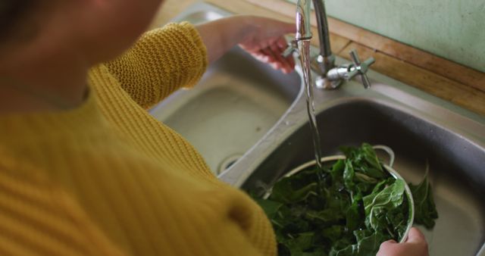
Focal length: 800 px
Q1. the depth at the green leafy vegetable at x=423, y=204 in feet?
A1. The camera is 4.6 feet from the green leafy vegetable at x=423, y=204.

